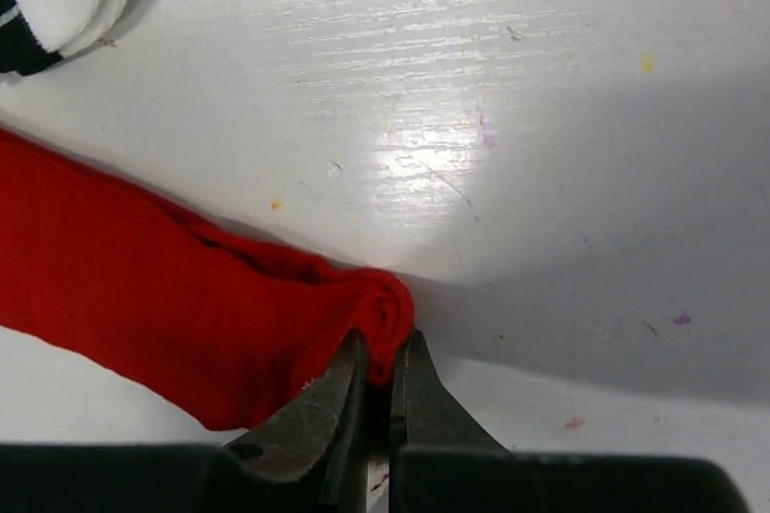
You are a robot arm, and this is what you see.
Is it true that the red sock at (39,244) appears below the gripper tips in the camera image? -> no
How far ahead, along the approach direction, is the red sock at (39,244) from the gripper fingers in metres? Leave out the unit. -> 0.039
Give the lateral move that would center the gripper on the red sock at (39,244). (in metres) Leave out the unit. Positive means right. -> -0.109
